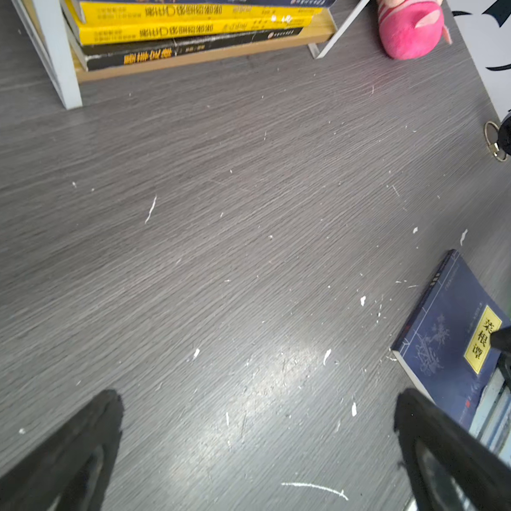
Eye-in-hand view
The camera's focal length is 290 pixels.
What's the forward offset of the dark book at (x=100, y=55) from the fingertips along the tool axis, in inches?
6.4 inches.
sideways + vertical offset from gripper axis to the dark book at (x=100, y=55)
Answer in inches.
Left: 4.0 inches and up: 4.2 inches.
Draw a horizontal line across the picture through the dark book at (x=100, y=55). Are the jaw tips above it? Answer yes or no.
No.
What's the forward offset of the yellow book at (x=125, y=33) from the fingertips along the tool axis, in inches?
6.7 inches.
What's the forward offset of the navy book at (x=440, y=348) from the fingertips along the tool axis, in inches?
7.8 inches.
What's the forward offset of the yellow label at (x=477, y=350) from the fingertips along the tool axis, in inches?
8.6 inches.
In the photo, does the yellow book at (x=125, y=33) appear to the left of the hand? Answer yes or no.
Yes.
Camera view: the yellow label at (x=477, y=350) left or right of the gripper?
Right.
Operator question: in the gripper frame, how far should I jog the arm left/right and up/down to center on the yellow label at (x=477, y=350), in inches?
Right: 11.8 inches and down: 8.0 inches.
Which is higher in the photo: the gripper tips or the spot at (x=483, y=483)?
The gripper tips.
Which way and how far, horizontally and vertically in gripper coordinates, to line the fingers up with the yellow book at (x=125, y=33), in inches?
Left: 3.4 inches and up: 4.7 inches.
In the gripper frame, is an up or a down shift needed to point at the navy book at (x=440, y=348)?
Down.
